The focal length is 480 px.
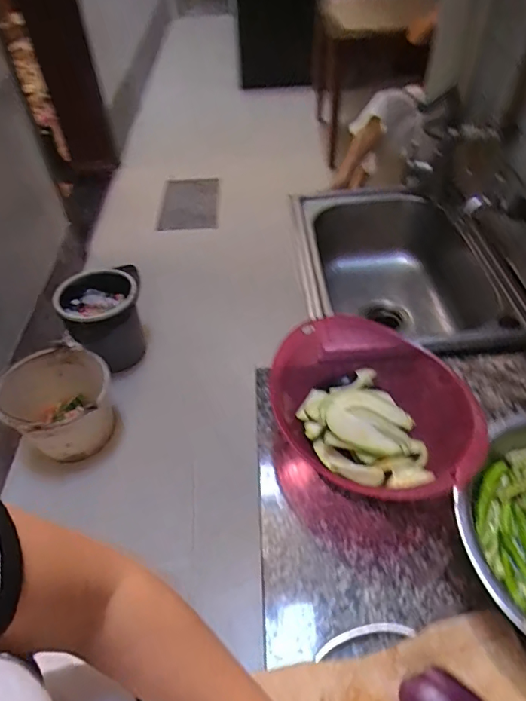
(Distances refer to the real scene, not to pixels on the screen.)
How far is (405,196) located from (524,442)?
2.110 feet

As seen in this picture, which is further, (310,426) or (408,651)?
(310,426)

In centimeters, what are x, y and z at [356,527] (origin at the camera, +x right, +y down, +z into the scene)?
(11.2, 21.4, 57.7)

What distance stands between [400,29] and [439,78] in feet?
4.272

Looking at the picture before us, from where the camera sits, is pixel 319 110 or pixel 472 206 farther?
pixel 319 110

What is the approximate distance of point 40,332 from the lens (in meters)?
1.624

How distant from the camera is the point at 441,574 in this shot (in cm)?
53.7

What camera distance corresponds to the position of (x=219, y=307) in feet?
7.232

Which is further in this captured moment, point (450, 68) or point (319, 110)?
point (319, 110)

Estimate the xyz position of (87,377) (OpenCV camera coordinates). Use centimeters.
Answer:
(-57.0, 8.7, 154.5)

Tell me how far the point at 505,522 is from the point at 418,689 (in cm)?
20.4

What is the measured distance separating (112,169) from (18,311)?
48.21 inches

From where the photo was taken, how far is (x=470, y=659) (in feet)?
1.518

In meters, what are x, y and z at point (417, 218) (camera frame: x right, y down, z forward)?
(0.346, -0.295, 1.065)

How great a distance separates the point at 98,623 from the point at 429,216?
101.1 cm

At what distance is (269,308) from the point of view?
2110 millimetres

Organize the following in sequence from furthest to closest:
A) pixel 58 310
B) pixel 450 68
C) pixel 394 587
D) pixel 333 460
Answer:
1. pixel 58 310
2. pixel 450 68
3. pixel 333 460
4. pixel 394 587

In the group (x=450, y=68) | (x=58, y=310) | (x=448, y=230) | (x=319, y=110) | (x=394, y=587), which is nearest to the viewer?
(x=394, y=587)

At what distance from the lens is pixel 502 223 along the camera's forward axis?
0.784m

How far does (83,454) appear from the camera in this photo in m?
1.476

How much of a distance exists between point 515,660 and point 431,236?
87.1 centimetres

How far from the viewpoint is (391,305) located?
3.500ft

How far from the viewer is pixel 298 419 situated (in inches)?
25.79
